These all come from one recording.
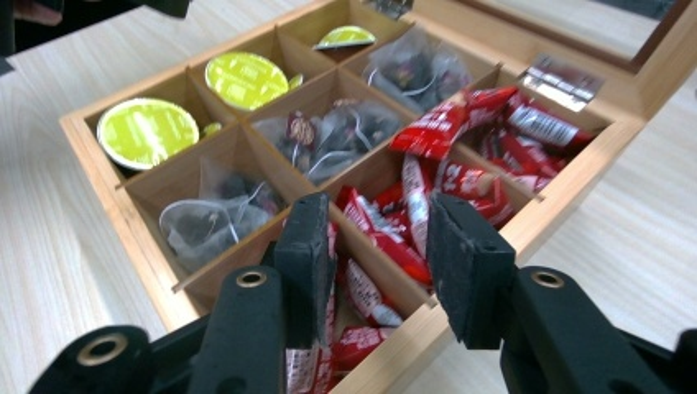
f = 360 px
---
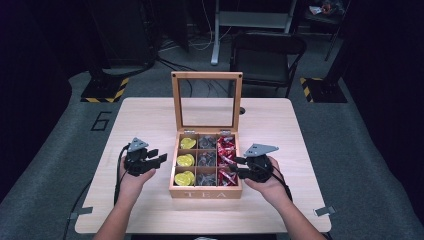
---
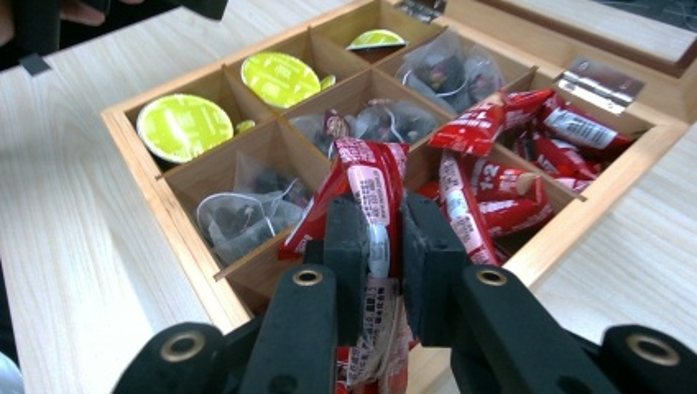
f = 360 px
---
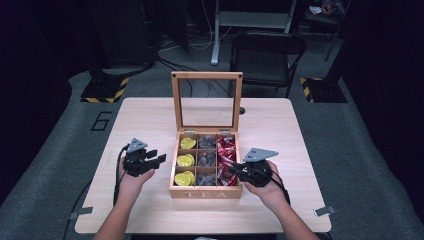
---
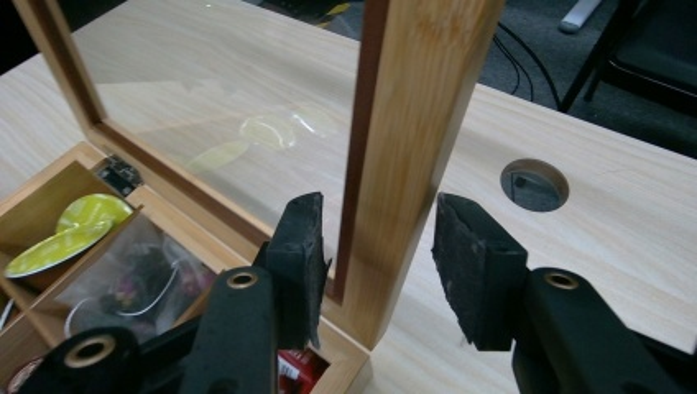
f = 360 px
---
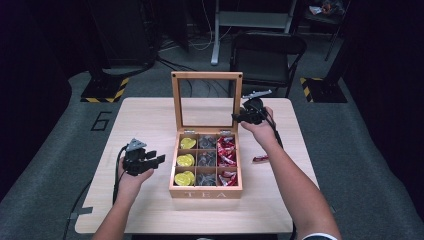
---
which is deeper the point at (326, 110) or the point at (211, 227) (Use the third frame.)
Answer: In terms of distance to the camera, between the point at (326, 110) and the point at (211, 227) the larger belongs to the point at (326, 110).
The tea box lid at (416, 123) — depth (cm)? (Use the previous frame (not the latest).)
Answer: Judging by eye, the tea box lid at (416, 123) is 6.8 centimetres from the camera.
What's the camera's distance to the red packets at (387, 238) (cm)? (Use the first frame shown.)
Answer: The distance from the camera to the red packets at (387, 238) comes out to 15.5 centimetres.
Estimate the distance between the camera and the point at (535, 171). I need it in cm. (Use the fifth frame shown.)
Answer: Along the camera's viewing axis, the point at (535, 171) is 28.4 centimetres out.
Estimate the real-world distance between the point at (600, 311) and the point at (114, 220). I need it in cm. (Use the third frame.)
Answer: The distance from the point at (600, 311) to the point at (114, 220) is 31.7 centimetres.
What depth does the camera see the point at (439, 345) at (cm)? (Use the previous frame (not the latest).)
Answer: Relative to the camera, the point at (439, 345) sits at a depth of 21.9 centimetres.
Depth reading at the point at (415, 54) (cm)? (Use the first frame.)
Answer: Relative to the camera, the point at (415, 54) sits at a depth of 22.3 centimetres.
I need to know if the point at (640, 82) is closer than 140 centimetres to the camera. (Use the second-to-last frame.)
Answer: Yes
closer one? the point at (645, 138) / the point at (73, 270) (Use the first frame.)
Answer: Of the point at (645, 138) and the point at (73, 270), nearest the camera position is the point at (73, 270).
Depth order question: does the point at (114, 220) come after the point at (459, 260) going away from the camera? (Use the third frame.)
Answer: Yes
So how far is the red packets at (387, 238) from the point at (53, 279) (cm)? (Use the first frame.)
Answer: A string stretched from the red packets at (387, 238) to the point at (53, 279) would measure 22.2 centimetres.
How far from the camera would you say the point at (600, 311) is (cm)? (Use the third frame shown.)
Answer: The camera sees the point at (600, 311) at a depth of 19.6 centimetres.
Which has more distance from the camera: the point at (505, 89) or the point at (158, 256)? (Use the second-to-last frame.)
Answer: Between the point at (158, 256) and the point at (505, 89), the more distant from the lens is the point at (505, 89).
